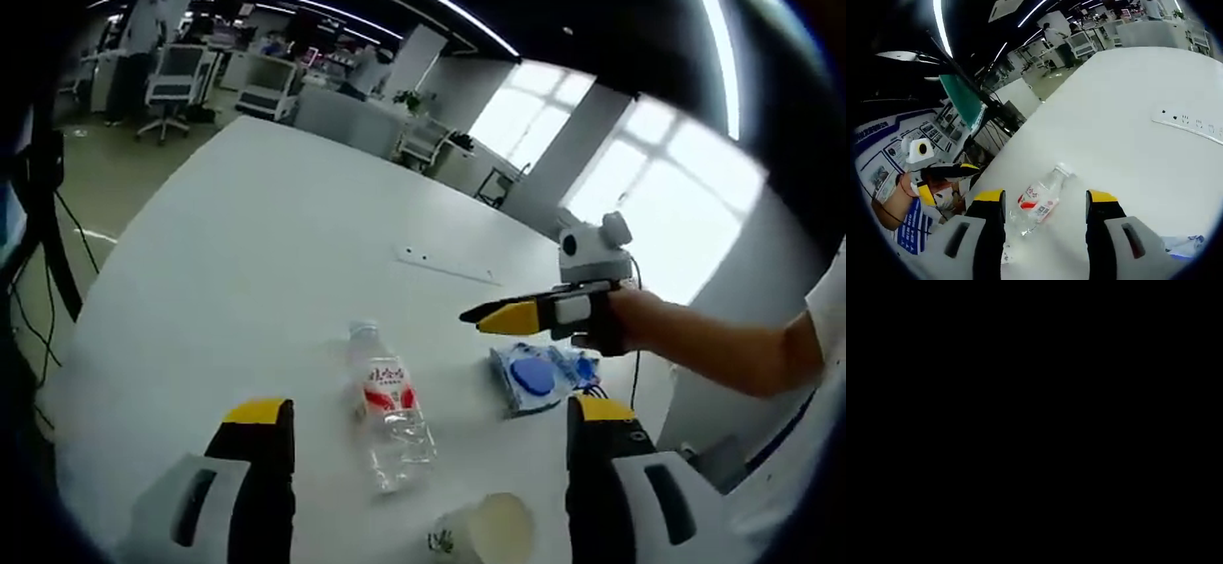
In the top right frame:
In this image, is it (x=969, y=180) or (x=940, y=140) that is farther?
(x=940, y=140)

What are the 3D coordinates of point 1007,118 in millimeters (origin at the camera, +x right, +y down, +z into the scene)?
(-170, -89, 574)

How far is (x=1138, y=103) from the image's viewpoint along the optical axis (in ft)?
0.753

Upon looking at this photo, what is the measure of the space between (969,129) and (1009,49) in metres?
5.436

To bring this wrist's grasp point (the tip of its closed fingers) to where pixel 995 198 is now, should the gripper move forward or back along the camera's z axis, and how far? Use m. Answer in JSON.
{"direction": "back", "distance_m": 0.041}

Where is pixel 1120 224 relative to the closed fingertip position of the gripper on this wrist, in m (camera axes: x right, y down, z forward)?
(0.030, -0.009, -0.085)

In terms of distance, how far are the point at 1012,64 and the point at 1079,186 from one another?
5.621 m

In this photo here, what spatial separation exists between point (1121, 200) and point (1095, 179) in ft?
0.213

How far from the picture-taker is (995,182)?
36.7cm

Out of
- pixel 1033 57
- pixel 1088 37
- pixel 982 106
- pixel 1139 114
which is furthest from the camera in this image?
pixel 1033 57

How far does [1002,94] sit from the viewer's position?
5.974 ft

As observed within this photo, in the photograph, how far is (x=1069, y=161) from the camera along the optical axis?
10.24 inches

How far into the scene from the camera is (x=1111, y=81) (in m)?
0.351

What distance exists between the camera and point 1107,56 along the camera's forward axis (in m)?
0.523

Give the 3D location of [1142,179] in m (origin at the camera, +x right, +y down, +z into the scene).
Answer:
(0.158, 0.068, 0.139)

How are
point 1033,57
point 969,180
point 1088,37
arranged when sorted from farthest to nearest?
point 1033,57 > point 1088,37 > point 969,180

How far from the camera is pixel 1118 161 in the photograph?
7.42 inches

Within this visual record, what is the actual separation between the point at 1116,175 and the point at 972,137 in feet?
1.445

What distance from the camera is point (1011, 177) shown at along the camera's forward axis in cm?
33.9

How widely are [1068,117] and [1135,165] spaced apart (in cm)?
24.4

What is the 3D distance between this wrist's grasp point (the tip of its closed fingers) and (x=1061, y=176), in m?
0.082

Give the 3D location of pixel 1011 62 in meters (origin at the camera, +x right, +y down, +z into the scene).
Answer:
(-1.376, -3.228, 4.523)

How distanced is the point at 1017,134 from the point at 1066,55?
3269 millimetres

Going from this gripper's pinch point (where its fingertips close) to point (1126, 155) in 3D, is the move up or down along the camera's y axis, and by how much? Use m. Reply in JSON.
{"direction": "up", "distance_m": 0.022}

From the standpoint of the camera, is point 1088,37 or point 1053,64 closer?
point 1088,37

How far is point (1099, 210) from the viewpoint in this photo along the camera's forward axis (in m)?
0.063
